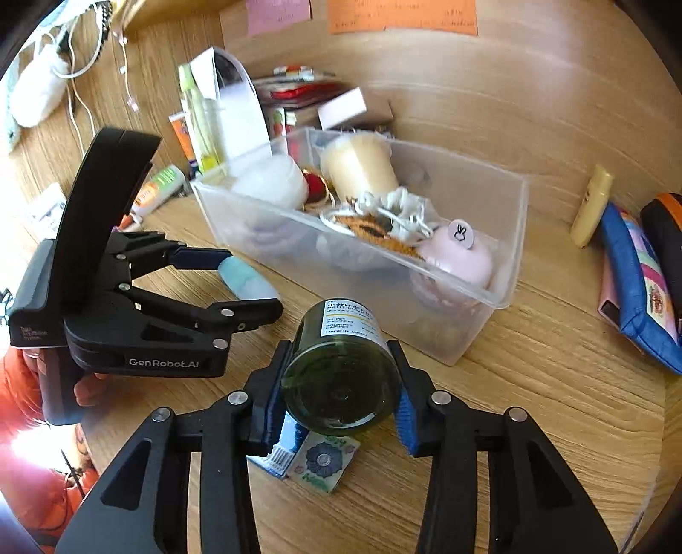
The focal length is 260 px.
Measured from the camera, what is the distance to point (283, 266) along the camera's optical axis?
203mm

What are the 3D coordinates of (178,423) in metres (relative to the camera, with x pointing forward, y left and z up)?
(0.063, 0.050, -0.045)

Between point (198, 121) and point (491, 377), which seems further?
point (198, 121)

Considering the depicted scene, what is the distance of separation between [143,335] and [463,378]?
0.573ft

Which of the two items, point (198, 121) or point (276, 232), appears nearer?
point (276, 232)

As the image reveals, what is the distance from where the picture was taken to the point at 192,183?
0.660 feet

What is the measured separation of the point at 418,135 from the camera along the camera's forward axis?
30.6 cm

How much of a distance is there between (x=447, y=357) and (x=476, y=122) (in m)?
0.282

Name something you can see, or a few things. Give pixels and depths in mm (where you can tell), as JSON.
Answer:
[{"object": "blue pouch", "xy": [635, 290]}, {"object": "dark green spray bottle", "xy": [341, 371], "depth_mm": 85}, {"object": "yellow tube", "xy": [590, 205]}, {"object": "bin", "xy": [507, 239]}, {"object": "teal bottle", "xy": [245, 279], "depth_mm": 186}]

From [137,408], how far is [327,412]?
0.159 m

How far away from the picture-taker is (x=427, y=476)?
0.345 ft

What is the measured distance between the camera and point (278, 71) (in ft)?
1.061

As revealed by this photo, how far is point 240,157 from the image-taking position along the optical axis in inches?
9.07

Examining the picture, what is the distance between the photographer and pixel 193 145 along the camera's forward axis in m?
0.327

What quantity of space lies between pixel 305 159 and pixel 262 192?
5.58 inches

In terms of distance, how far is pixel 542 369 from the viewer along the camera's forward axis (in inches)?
5.27

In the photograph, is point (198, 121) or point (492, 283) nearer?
point (492, 283)

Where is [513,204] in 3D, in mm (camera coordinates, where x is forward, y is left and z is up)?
(191, -159, 70)
